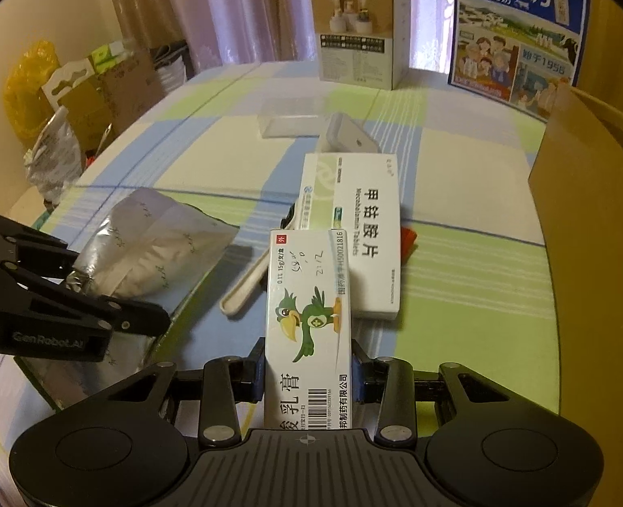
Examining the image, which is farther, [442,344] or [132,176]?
[132,176]

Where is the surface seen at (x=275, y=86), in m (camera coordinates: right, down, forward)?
(-0.061, -0.294, 0.471)

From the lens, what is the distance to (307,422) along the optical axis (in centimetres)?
10.5

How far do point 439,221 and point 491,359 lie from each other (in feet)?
0.409

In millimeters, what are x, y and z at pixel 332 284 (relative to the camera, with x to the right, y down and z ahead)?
(9, 13, 125)

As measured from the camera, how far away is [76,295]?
108 millimetres

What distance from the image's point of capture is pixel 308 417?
10.5 cm

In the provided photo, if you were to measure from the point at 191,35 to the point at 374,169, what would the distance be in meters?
1.608

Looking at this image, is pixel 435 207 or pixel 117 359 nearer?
pixel 117 359

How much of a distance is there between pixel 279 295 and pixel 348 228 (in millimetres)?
86

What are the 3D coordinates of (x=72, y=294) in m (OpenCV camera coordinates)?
(-0.110, 0.017, 0.106)

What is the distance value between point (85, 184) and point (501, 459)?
0.515 metres

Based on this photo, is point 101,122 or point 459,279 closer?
point 459,279

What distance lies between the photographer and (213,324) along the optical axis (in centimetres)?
20.1

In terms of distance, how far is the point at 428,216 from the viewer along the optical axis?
24.7 cm

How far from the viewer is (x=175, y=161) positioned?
1.139 feet

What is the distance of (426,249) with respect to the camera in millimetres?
226

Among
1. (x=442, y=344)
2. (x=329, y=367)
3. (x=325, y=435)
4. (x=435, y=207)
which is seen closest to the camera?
(x=325, y=435)

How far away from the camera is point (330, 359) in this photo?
0.370 feet

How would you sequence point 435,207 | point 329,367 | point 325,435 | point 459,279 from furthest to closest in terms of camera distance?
point 435,207 → point 459,279 → point 329,367 → point 325,435

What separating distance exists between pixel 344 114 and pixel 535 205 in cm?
21.3

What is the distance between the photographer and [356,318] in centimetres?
19.3

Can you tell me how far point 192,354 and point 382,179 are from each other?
0.178 meters
